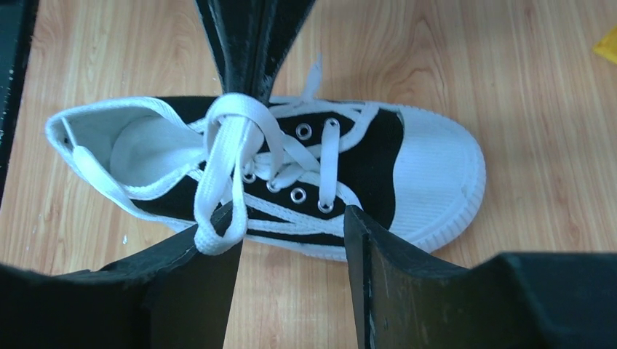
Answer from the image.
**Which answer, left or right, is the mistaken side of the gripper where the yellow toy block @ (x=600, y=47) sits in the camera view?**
left

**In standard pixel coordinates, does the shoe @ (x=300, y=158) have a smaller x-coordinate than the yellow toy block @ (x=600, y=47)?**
yes

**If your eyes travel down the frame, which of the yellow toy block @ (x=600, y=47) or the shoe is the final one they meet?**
the shoe

